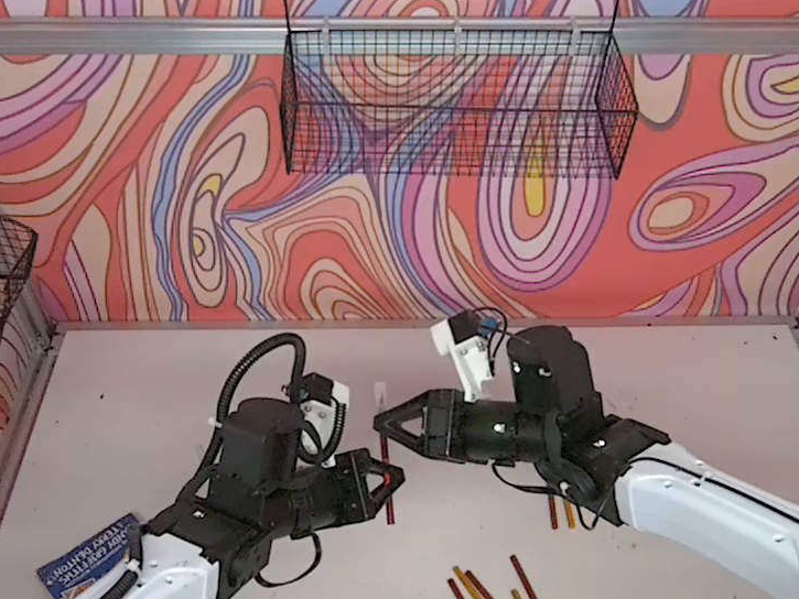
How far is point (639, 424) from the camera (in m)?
0.68
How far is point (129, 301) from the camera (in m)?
1.23
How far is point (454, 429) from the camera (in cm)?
74.2
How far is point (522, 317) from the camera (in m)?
1.27
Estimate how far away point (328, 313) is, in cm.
125.2
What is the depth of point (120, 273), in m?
1.19
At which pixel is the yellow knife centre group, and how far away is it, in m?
(457, 570), 0.966 m
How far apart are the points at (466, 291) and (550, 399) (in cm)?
57.0
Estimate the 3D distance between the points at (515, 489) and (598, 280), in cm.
57.7
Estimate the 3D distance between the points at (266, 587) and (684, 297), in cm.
84.8
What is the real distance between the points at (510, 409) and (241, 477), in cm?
25.2
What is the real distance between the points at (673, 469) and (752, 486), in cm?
5.4
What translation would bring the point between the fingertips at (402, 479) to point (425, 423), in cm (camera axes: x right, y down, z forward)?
2.1, -5.9, -5.6
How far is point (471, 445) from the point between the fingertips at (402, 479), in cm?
10.6
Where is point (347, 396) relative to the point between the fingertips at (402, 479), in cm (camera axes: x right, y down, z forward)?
-5.4, -8.5, -4.0
